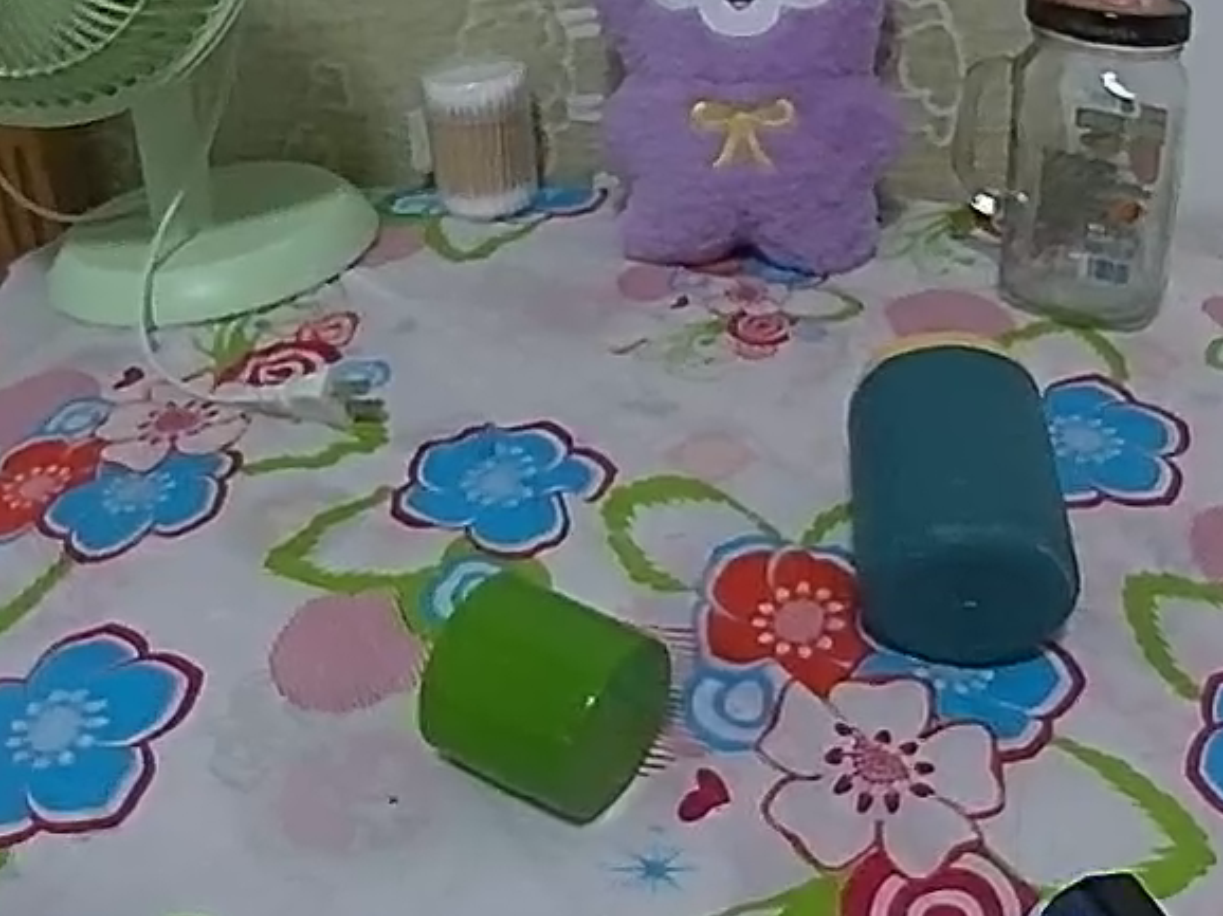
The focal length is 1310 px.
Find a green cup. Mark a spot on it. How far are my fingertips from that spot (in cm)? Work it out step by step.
Where the fingertips would meet: at (500, 873), depth: about 12.9 cm
Green cup: at (551, 699), depth: about 31.4 cm
Forward = object depth - fingertip depth = 31.4 - 12.9 = 18.5 cm
Right of the fingertips: about 1.4 cm
Down from the fingertips: about 0.8 cm
Total distance = sqrt(forward^2 + right^2 + down^2) = sqrt(18.5^2 + 1.4^2 + 0.8^2) = 18.6 cm
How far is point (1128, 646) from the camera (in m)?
0.36
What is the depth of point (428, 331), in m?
0.57
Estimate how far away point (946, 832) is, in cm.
31.5
